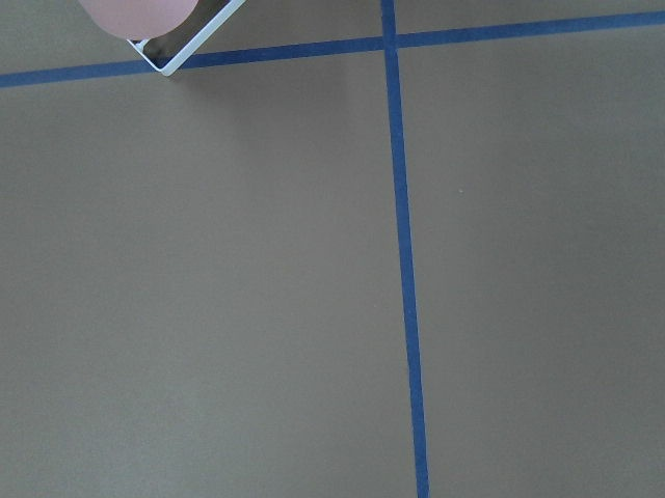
<question>How far is the spot at (174, 307) from where the picture was taken? Round it. Answer in a sentence.</question>
<answer>I'd say 0.38 m.</answer>
<question>Report the depth value at the spot at (345, 284). Round it. Answer in a sentence.</question>
<answer>It's 0.38 m away.</answer>
<question>The spot at (447, 242) is how far from the camera? Round it. Tell me briefly.</question>
<answer>Maybe 0.37 m.</answer>
<question>Need depth of the spot at (564, 151) from the camera. Round it. Answer in a sentence.</question>
<answer>The depth is 0.36 m.</answer>
<question>distance camera the spot at (613, 384)
Round it. Tell me briefly.</question>
<answer>Around 0.38 m.</answer>
<question>What is the depth value of the spot at (640, 372)? Round it. Tell me briefly.</question>
<answer>Depth: 0.38 m.</answer>
<question>From this vantage point, how far off is the spot at (294, 49)? Round it. Tell me briefly.</question>
<answer>Around 0.36 m.</answer>
